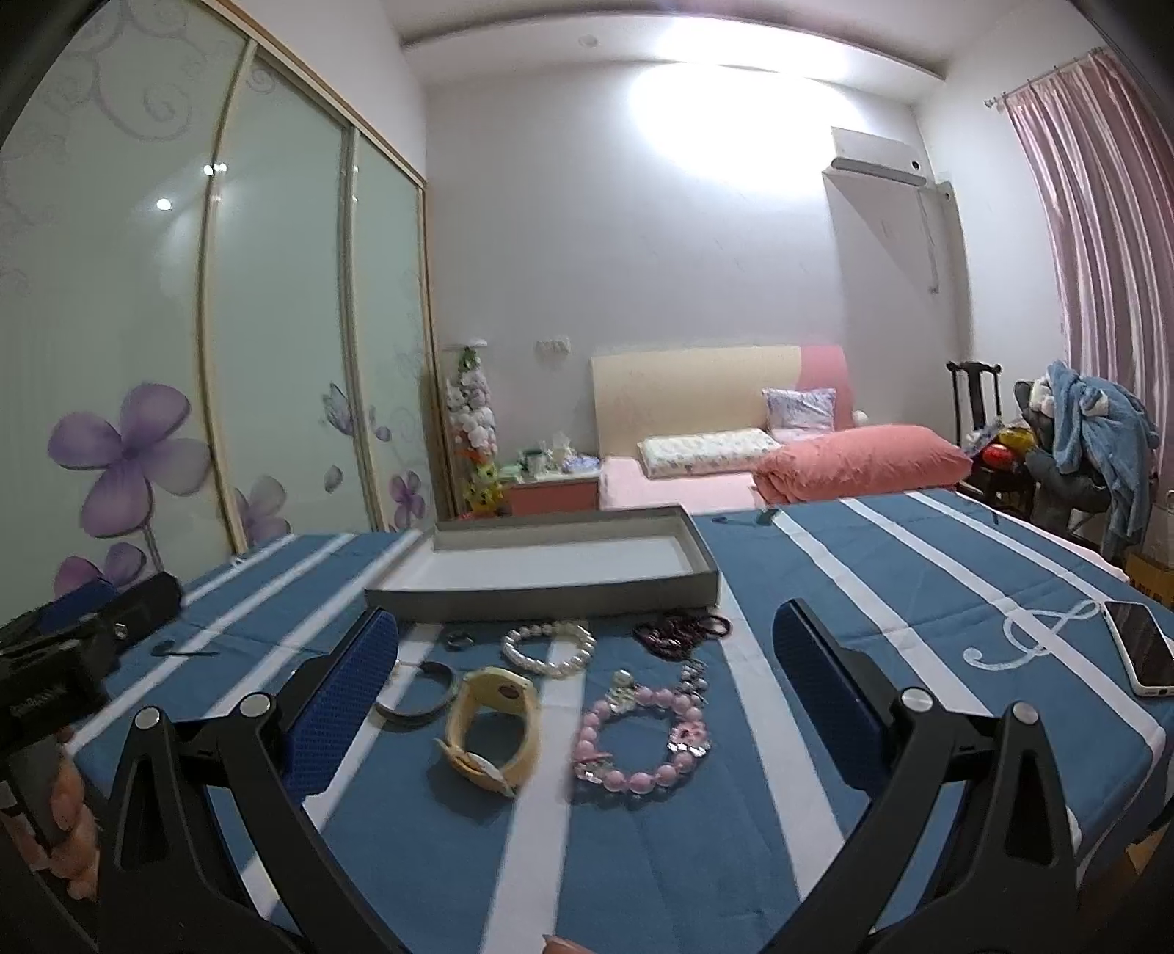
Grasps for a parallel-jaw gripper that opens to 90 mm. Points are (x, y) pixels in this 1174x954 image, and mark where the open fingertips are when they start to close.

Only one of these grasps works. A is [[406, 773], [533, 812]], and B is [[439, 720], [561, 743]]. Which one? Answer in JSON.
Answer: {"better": "B", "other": "slips"}

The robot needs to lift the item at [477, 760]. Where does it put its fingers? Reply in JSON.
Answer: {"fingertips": [[435, 727], [555, 751]]}

